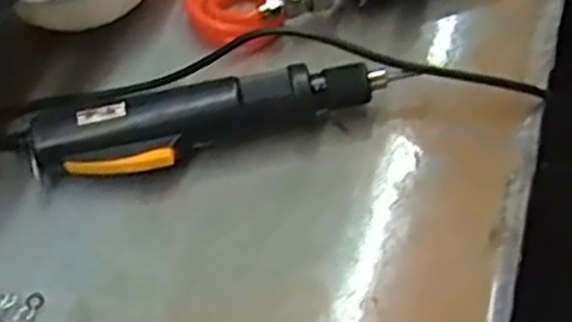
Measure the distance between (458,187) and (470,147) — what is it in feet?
0.097

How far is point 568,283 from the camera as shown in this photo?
126.3cm

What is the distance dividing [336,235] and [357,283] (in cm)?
3.6

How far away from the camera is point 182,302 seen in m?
0.486

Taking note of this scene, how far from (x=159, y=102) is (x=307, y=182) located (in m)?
0.104

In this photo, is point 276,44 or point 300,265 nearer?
point 300,265

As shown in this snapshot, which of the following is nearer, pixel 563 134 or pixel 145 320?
pixel 145 320

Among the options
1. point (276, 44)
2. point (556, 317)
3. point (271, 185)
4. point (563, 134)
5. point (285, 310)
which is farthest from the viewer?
point (556, 317)

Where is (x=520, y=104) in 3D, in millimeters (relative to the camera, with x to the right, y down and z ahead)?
(147, -36, 525)

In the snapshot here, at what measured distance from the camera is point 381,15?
24.00 inches

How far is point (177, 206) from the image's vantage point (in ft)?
1.714

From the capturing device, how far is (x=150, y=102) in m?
0.520

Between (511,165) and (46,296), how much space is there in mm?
286

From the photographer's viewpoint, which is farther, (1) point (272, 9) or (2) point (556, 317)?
(2) point (556, 317)

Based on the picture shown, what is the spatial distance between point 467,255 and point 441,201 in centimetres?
3.7

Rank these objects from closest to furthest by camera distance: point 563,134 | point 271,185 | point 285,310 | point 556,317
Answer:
1. point 285,310
2. point 271,185
3. point 563,134
4. point 556,317

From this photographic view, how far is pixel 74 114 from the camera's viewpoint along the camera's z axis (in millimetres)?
528

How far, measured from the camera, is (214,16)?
23.62 inches

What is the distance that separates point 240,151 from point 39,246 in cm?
13.6

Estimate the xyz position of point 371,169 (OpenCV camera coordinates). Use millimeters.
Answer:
(53, 5, 522)

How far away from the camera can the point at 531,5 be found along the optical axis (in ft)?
1.956

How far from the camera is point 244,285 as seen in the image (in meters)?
0.487

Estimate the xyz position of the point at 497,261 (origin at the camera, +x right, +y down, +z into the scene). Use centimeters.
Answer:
(11.8, 5.6, 46.6)
